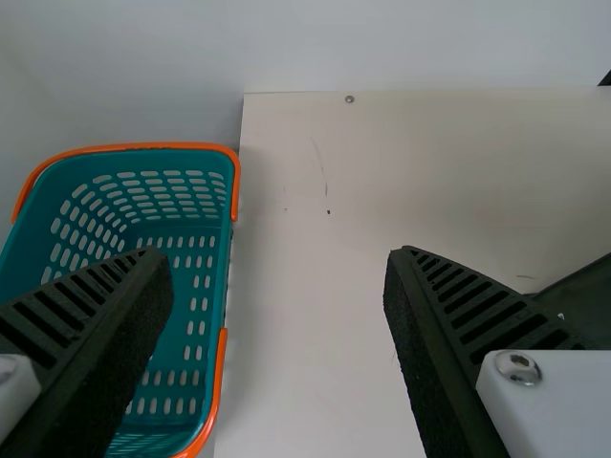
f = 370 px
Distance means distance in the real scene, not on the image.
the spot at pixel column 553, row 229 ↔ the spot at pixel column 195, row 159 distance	48 cm
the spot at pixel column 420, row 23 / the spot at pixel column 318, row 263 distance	35 cm
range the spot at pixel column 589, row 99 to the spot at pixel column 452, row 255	37 cm
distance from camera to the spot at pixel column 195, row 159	51 cm
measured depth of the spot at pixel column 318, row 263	47 cm
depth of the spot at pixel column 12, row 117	53 cm
